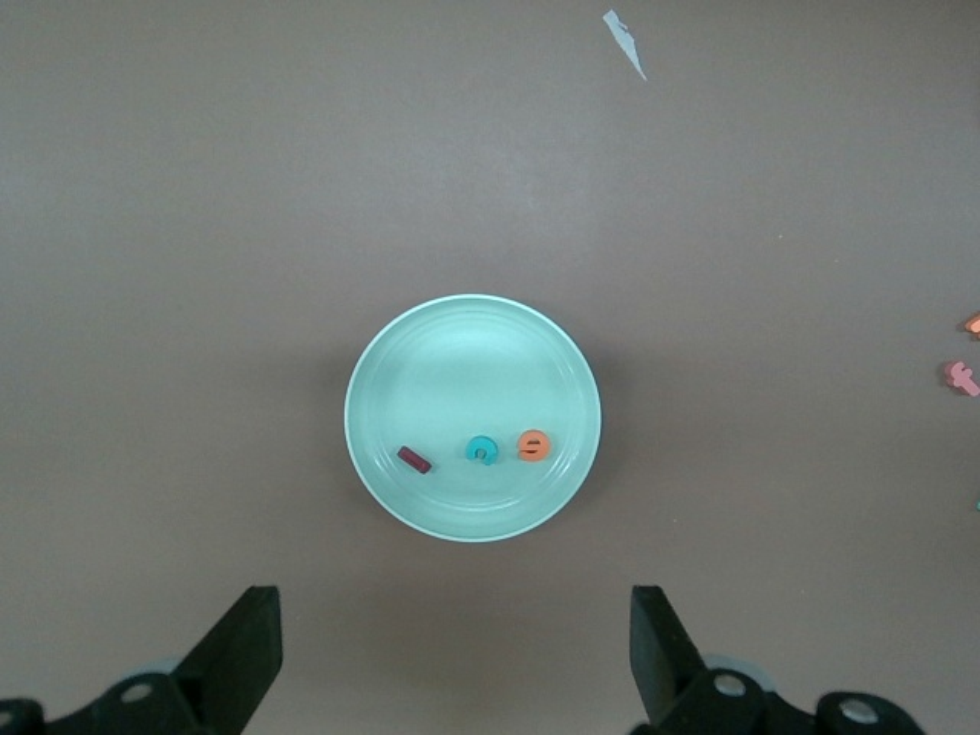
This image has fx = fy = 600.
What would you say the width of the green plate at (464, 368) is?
0.196 m

